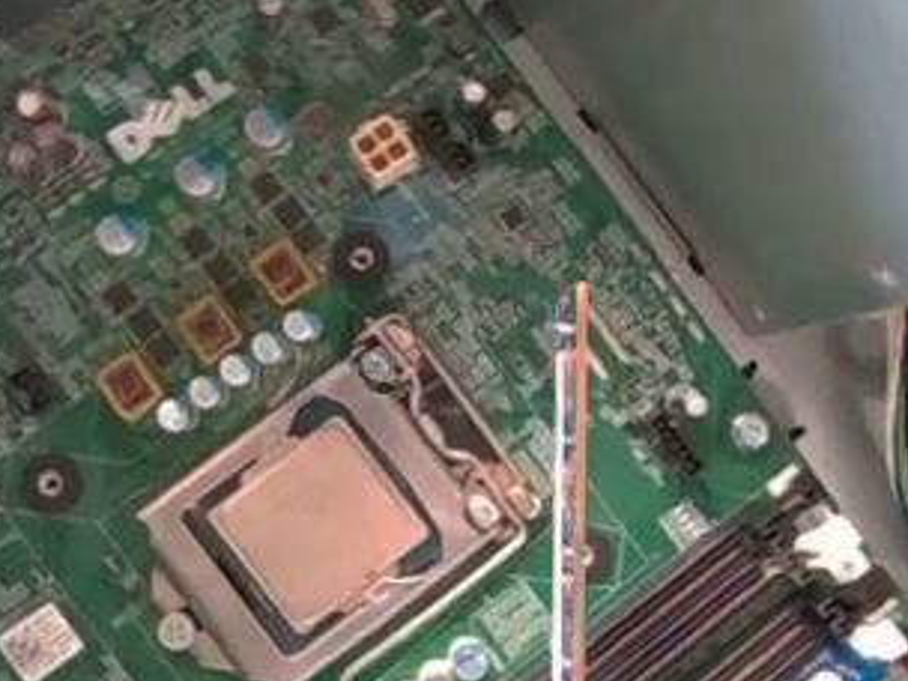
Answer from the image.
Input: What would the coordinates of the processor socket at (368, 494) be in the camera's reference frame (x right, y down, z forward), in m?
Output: (-0.026, 0.029, 0.233)
